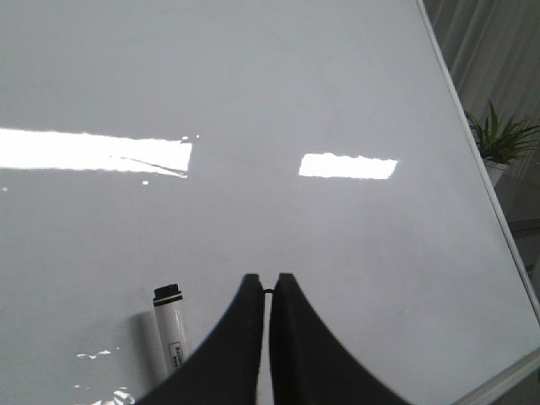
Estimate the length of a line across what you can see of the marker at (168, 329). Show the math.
Physical size ≈ 1.4 cm
Edge pixels: (159, 331), (184, 326)
Apparent size = √((184 - 159)² + (331 - 326)²) = 25 px
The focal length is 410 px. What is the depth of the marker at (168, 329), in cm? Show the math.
Depth = focal length · physical size / apparent size = 410 · 1.4 / 25 = 23.0 cm
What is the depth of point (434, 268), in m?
0.445
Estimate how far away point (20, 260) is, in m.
0.209
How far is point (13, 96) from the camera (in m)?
0.232
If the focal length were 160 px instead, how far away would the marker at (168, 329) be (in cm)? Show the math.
Depth = focal length · physical size / apparent size = 160 · 1.4 / 25 = 9.0 cm
